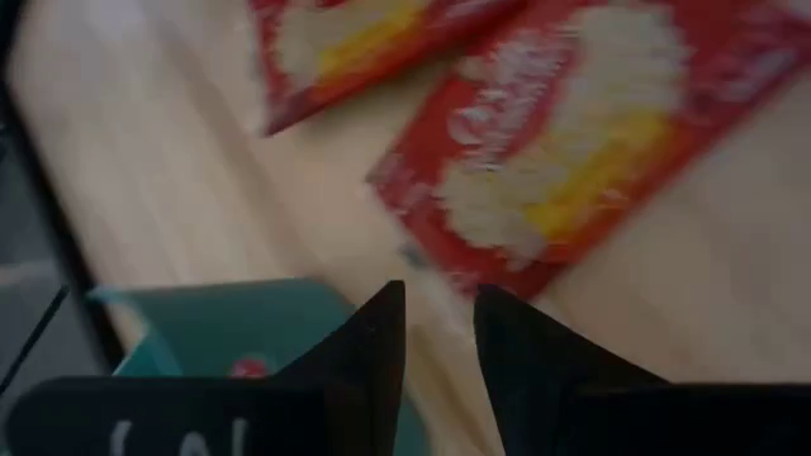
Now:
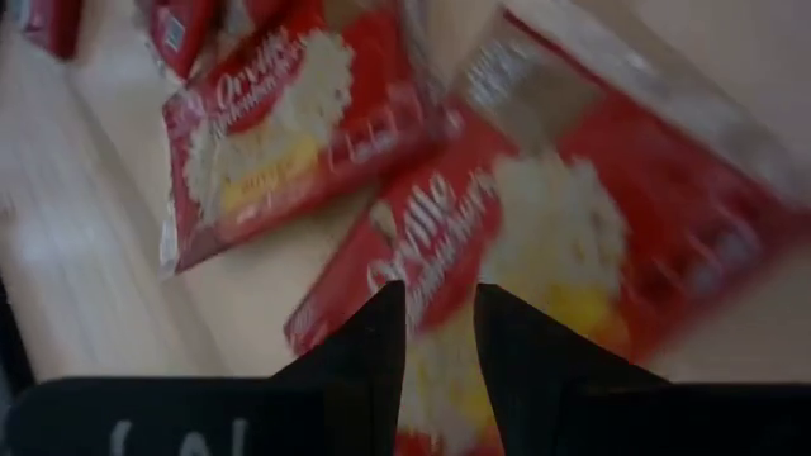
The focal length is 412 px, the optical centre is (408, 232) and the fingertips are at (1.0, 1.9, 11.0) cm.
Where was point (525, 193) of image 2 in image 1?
[607, 35]
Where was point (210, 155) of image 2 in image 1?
[302, 29]
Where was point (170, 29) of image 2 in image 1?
out of view
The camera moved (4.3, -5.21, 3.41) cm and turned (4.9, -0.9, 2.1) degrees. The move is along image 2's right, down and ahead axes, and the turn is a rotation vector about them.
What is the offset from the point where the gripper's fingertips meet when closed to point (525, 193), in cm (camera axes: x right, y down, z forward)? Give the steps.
Match in image 1: (607, 35)
Lens distortion: small
Without the rotation = (607, 35) rotated by (-4.9, 0.9, -2.1) degrees = (601, 68)
Disparity in y = 68 − 193 = -125 px
Pixels from centre = 68 − 232 = -164 px
Depth = (focal length × move down − pixels from centre × move ahead) ÷ disparity = (412 × (-5.21) − (-164) × 3.41) ÷ (-125) = (-2146.52 − (-559.24)) ÷ (-125) = -1587.28 ÷ (-125) = 12.7 cm
Right of the camera = (x − centre x) × depth ÷ focal length = (525 − 408) × 12.7 ÷ 412 = 3.6 cm
Down from the camera = (y − centre y) × depth ÷ focal length = (193 − 232) × 12.7 ÷ 412 = -1.2 cm
Offset = (right, down, depth) − fingertips = (3.6, -1.2, 12.7) − (1.0, 1.9, 11.0) = (2.6, -3.1, 1.7) cm
Would the fingertips close on that exact spot? no
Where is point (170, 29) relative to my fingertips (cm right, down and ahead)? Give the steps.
Match in image 1: out of view, so can't triangulate
Depth ≈ 20.9 cm
Right of the camera ≈ -12.2 cm
Down from the camera ≈ -10.4 cm
Offset = (right, down, depth) − fingertips = (-12.2, -10.4, 20.9) − (1.0, 1.9, 11.0) = (-13.2, -12.3, 9.9) cm
Would the fingertips close on that exact spot? no
